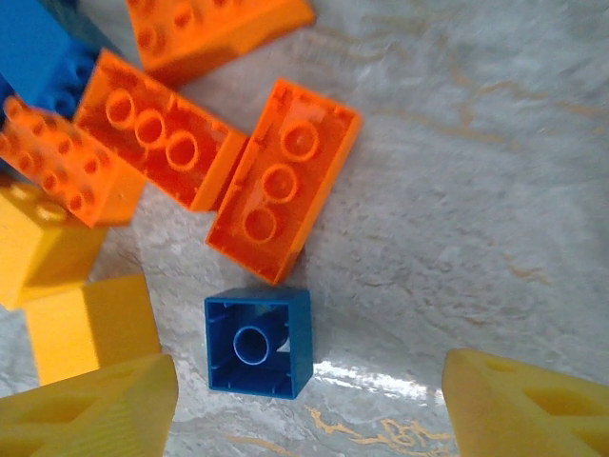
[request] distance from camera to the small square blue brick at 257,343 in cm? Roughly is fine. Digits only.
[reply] 13
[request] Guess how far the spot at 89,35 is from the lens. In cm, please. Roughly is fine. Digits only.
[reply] 14
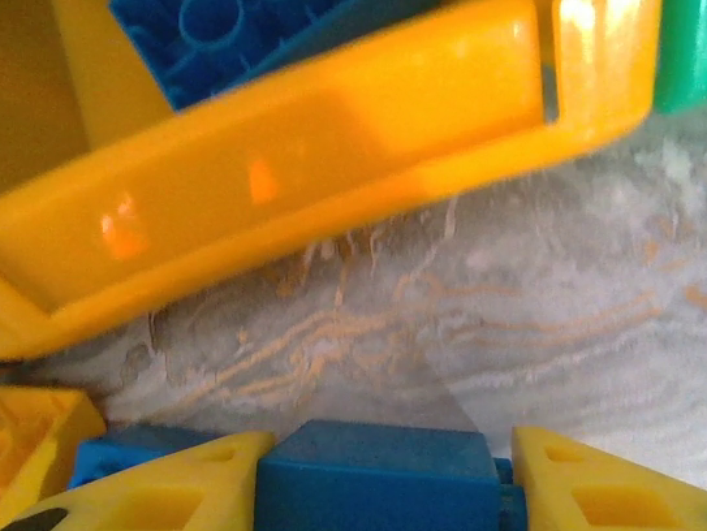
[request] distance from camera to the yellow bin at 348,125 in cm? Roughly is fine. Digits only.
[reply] 8
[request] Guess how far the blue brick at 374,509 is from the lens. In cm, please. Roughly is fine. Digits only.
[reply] 8
